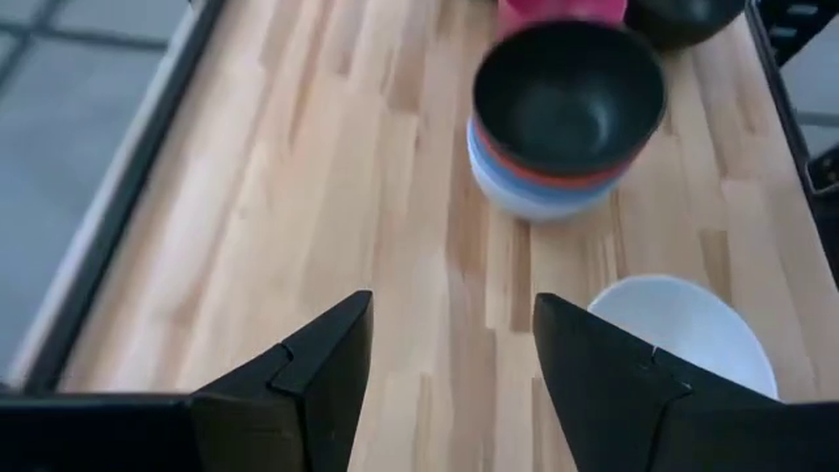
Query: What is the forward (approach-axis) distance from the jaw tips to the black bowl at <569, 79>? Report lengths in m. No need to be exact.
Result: 0.34 m
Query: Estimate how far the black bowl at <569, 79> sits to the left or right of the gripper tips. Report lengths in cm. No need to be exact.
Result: 13 cm to the right
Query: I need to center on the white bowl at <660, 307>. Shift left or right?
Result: right
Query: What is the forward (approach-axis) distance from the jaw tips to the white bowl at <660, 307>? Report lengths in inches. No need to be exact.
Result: 9 in
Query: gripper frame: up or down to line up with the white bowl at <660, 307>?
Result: down
